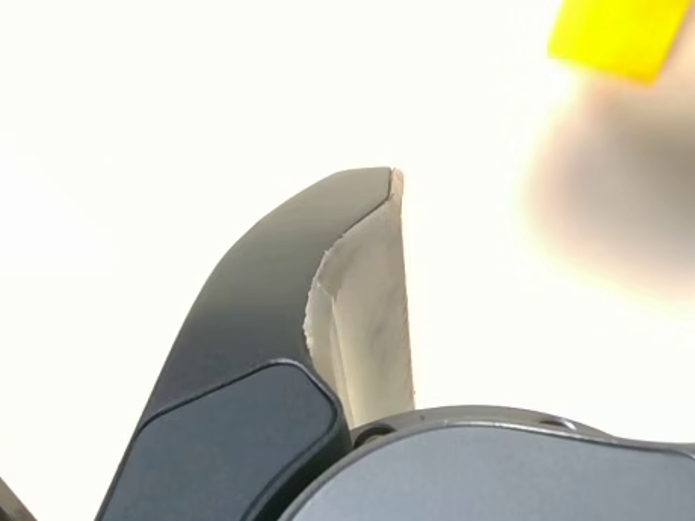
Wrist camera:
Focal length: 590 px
(1) Depth reading at the point at (168, 165)? Round it.
Solution: 32 cm
(2) Depth reading at the point at (254, 64)? Round it.
Solution: 28 cm
(3) Depth reading at the point at (683, 194)? Round it.
Solution: 24 cm
(4) Depth reading at the point at (661, 183)? Round it.
Solution: 24 cm
(5) Depth reading at the point at (43, 165)? Round it.
Solution: 35 cm
(6) Depth reading at the point at (2, 366)? Round it.
Solution: 44 cm
(7) How far is the point at (692, 47) from where the picture was taken? Round it.
Solution: 22 cm
(8) For the log: distance between the point at (254, 64) and the point at (683, 194)? Round it.
Solution: 20 cm
